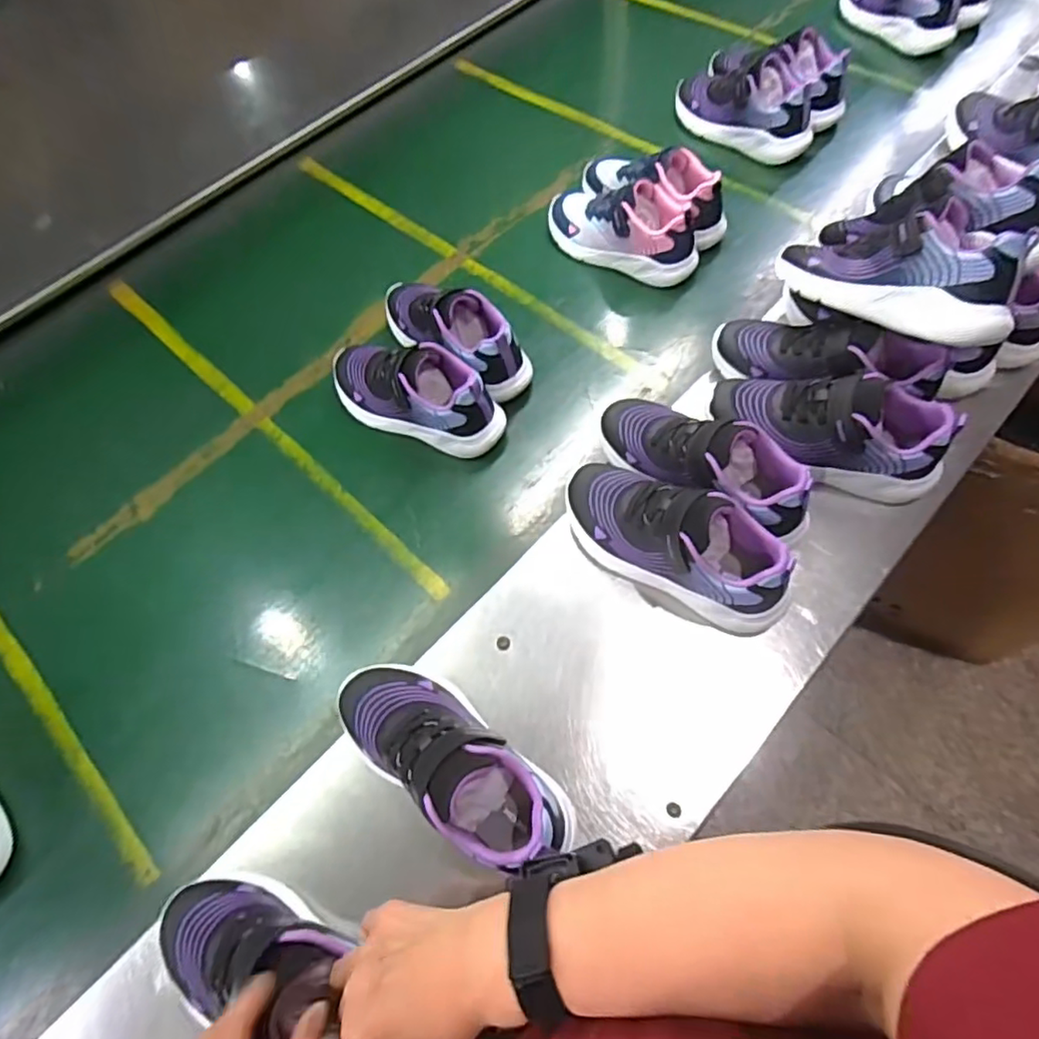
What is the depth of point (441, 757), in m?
0.43
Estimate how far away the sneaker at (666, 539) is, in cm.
54.3
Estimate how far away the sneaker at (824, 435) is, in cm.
58.1
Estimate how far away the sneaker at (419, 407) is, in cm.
68.2
